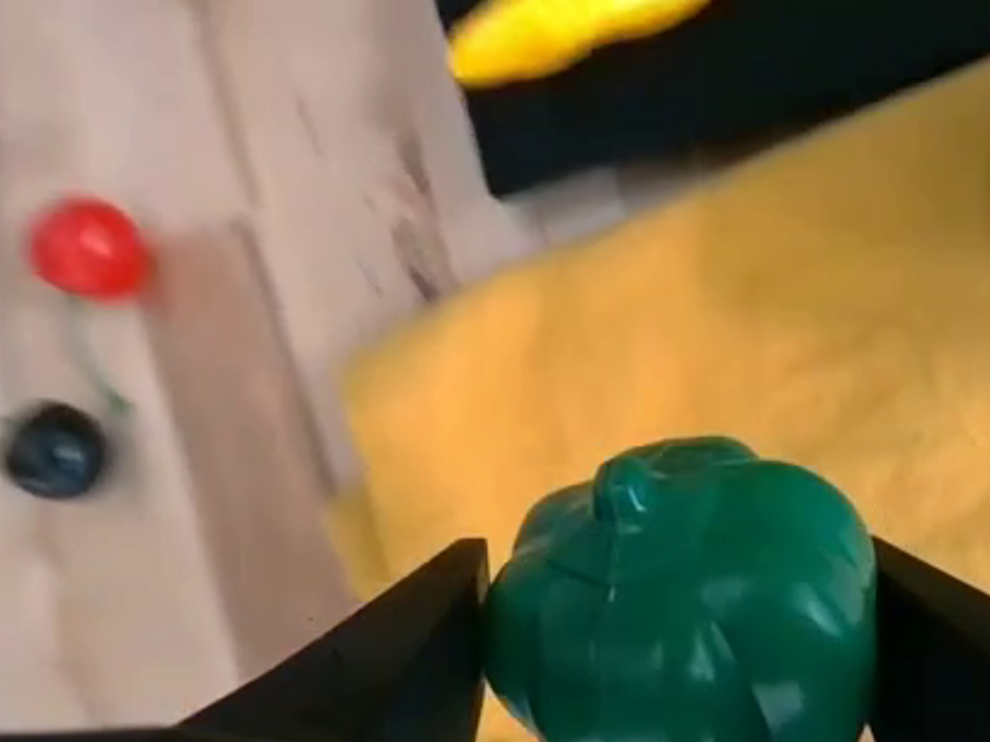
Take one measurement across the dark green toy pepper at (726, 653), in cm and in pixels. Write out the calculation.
Actual size ≈ 4.3 cm
Opposite edges: (504, 565), (867, 710)
Size in pixels = sqrt((867 - 504)^2 + (710 - 565)^2) = 391 px
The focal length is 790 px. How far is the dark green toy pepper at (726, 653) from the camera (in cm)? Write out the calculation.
Distance from the camera = focal length * actual size / size in pixels = 790 * 4.3 / 391 = 8.7 cm
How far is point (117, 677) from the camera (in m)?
0.217
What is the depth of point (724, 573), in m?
0.083
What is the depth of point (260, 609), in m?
0.207
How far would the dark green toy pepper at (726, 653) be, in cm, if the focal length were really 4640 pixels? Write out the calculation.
Distance from the camera = focal length * actual size / size in pixels = 4640 * 4.3 / 391 = 51.0 cm
